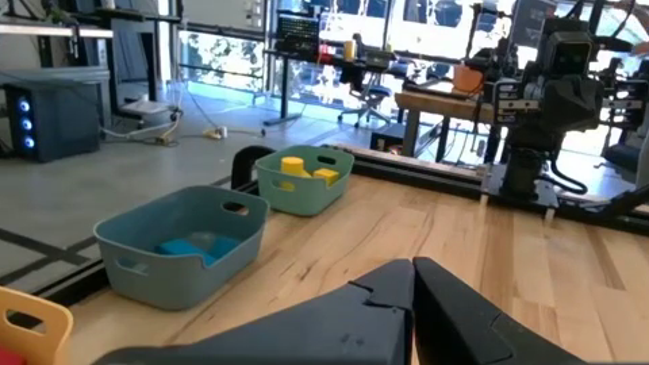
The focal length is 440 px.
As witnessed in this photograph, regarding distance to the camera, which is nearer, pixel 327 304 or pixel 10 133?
pixel 327 304

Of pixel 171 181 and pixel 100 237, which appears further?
pixel 171 181

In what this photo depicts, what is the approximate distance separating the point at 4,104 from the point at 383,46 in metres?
3.132

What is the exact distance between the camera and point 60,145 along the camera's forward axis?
3265 mm

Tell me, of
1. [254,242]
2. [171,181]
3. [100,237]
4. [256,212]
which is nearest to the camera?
[100,237]

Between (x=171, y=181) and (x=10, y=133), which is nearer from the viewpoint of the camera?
(x=171, y=181)

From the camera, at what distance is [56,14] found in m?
3.504

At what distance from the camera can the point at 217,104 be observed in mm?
5116

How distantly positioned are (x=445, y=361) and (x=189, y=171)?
333.4 cm

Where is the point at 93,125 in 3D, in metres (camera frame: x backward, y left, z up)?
(-3.469, 1.707, 0.424)

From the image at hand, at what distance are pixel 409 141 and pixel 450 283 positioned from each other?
2054mm

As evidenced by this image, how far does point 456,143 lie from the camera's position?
133.41 inches

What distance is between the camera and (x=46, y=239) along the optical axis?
86.37 inches

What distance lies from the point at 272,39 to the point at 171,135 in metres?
1.544

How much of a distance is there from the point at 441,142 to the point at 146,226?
2876mm

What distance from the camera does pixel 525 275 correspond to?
489 millimetres

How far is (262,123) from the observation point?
4570 mm

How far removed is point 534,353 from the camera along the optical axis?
0.185ft

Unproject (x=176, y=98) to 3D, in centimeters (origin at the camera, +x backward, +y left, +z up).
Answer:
(-494.4, 157.7, 90.5)

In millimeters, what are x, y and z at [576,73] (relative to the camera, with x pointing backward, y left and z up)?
(-529, -320, 139)

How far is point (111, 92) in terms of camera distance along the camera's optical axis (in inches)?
156.80

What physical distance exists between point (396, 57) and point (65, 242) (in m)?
3.247

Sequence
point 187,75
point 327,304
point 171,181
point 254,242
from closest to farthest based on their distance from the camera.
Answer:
point 327,304
point 254,242
point 171,181
point 187,75
